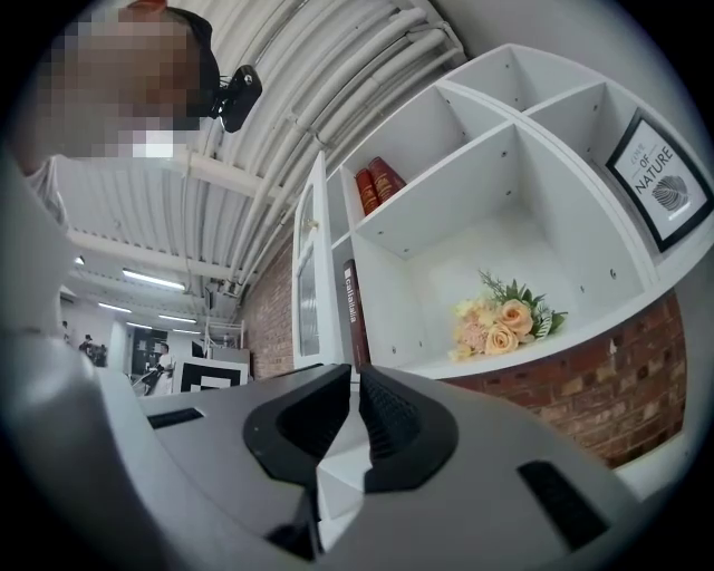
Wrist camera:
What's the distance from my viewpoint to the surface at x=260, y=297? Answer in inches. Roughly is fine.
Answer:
84 in.
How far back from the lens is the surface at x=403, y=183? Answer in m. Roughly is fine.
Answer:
0.51 m.
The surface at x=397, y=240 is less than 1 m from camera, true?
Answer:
Yes.
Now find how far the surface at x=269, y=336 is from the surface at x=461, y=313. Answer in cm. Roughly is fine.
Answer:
182 cm.
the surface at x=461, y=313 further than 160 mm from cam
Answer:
Yes.
